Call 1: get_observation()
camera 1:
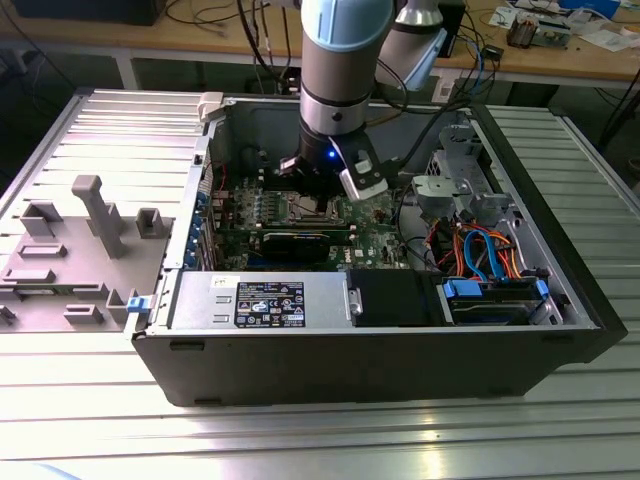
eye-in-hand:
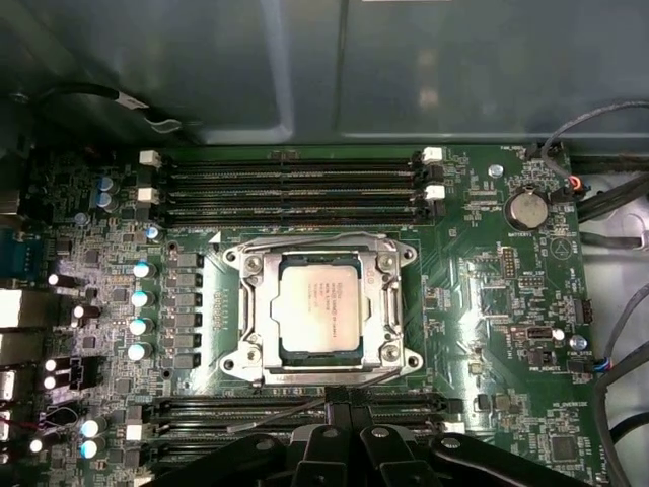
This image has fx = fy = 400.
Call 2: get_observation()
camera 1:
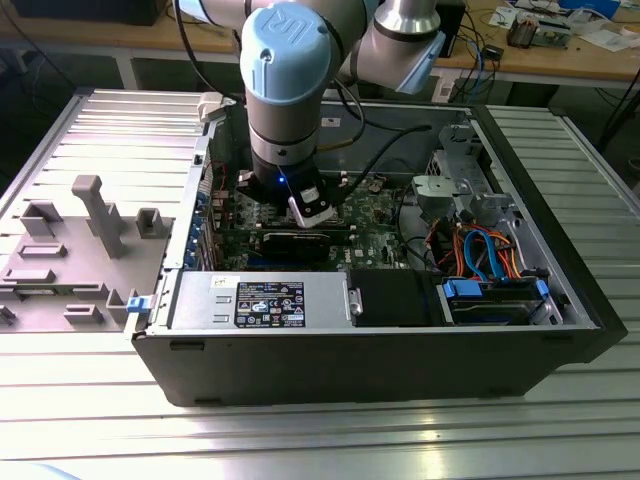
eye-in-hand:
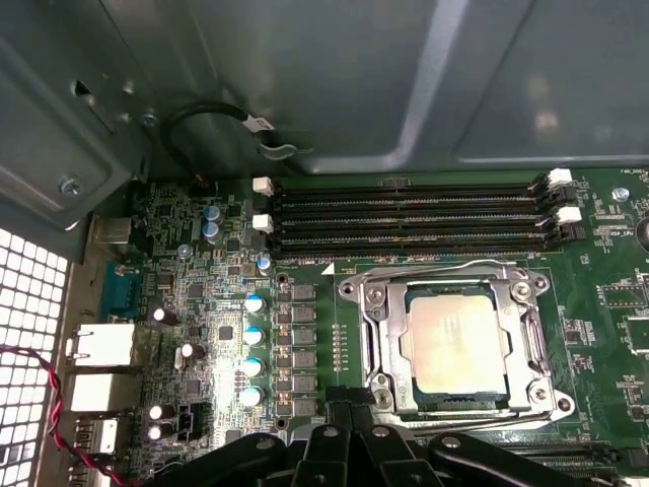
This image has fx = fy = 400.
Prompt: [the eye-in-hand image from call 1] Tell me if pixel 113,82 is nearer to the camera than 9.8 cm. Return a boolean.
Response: false

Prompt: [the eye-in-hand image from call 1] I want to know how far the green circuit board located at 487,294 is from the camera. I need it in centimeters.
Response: 21.2 cm

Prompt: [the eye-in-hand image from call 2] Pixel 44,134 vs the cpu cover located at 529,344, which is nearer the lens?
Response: pixel 44,134

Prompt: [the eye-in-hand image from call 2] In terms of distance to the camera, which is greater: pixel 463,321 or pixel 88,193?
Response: pixel 463,321

